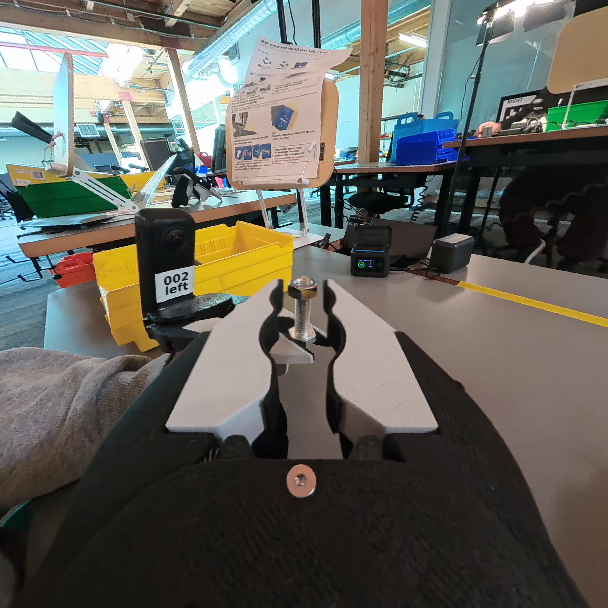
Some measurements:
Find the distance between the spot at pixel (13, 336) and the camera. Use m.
1.70 m.
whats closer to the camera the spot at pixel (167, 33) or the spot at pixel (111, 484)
The spot at pixel (111, 484).
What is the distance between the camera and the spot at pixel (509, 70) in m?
2.64 m.
